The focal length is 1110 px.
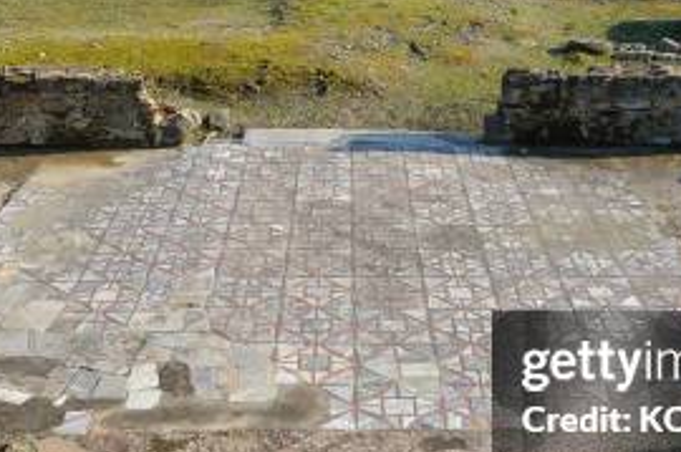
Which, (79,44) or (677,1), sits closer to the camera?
(79,44)

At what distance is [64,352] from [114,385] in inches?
25.2

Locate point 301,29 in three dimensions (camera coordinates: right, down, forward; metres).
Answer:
(-0.62, -3.11, 17.45)

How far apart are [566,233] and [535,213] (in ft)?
1.78

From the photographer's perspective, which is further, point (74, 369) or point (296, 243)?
point (296, 243)

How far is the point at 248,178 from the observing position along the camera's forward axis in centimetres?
1140

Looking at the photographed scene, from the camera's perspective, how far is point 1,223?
10.3 metres

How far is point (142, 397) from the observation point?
7433 mm

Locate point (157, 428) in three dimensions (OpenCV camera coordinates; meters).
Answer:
(-1.17, 1.29, 7.12)

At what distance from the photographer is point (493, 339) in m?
8.14

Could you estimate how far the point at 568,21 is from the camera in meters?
18.8

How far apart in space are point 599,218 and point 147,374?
477 cm

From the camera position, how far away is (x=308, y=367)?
25.5 ft

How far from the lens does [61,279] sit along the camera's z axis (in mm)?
9109

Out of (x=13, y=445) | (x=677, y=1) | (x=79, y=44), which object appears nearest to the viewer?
(x=13, y=445)

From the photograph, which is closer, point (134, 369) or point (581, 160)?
point (134, 369)

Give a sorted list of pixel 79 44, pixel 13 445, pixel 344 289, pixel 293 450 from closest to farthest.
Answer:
pixel 13 445
pixel 293 450
pixel 344 289
pixel 79 44

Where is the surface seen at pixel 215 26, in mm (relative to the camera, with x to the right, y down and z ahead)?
(-2042, -3261, 18089)

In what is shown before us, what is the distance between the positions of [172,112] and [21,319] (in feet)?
14.6

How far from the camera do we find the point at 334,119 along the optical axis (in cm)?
1368

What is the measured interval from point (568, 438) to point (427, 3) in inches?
517

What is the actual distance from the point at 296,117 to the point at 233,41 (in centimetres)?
303

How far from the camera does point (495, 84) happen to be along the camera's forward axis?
15.0m
